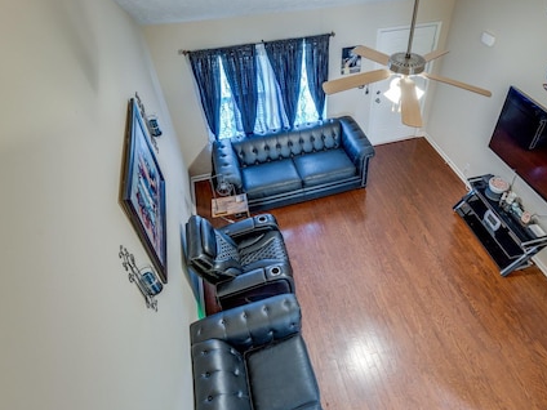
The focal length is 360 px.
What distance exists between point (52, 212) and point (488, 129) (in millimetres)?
4680

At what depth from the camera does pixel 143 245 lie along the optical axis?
2.35 meters

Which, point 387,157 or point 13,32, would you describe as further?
point 387,157

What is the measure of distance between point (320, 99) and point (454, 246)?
8.99 ft

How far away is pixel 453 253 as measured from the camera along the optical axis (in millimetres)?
4142

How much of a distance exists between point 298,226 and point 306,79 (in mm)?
2076

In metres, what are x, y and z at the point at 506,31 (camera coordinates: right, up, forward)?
(2.68, 2.00, 3.67)

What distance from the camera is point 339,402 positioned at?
327 cm

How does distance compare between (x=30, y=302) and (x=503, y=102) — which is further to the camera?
(x=503, y=102)

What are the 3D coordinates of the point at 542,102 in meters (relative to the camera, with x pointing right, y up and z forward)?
(2.84, 1.08, 3.37)

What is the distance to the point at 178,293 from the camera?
3130 mm

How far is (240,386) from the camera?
2.95 m

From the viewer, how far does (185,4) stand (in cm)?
337

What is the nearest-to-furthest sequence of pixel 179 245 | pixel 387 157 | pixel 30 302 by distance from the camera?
pixel 30 302 < pixel 179 245 < pixel 387 157

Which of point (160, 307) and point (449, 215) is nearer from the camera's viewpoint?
point (160, 307)

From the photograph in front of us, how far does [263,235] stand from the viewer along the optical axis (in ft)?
13.9

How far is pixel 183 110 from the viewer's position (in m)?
5.00

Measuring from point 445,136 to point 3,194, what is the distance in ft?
18.0

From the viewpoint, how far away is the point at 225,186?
4642 millimetres

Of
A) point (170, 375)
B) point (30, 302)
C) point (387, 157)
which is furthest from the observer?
point (387, 157)

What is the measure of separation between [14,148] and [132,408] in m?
1.23

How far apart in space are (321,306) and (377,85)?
340 centimetres

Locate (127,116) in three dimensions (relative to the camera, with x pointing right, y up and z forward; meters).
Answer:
(-1.03, 0.64, 2.72)
